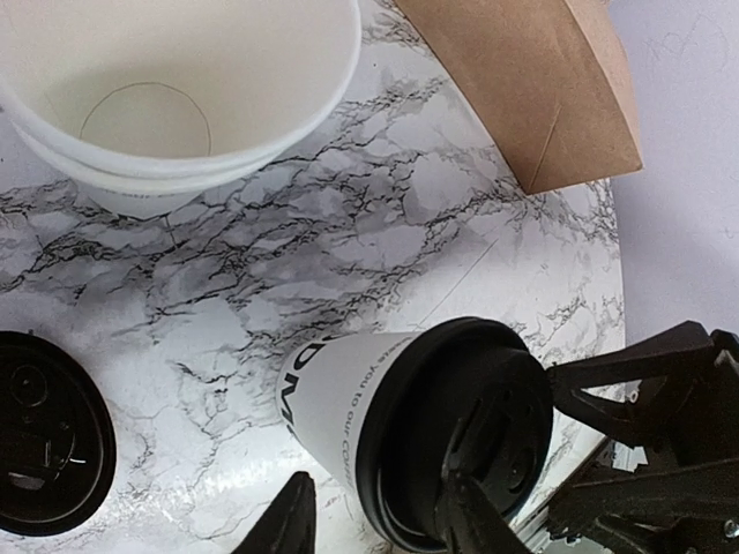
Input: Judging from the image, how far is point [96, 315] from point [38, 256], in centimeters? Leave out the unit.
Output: 4.0
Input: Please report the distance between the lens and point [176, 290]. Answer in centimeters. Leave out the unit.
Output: 17.0
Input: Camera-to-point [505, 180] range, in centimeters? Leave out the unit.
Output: 32.9
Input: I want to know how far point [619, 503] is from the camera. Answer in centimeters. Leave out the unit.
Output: 8.6
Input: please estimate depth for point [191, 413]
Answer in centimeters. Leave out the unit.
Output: 17.1
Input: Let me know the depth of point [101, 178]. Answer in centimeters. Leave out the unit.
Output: 6.1
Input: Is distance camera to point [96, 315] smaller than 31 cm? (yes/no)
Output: yes
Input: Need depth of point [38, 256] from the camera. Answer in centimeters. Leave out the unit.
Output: 13.0
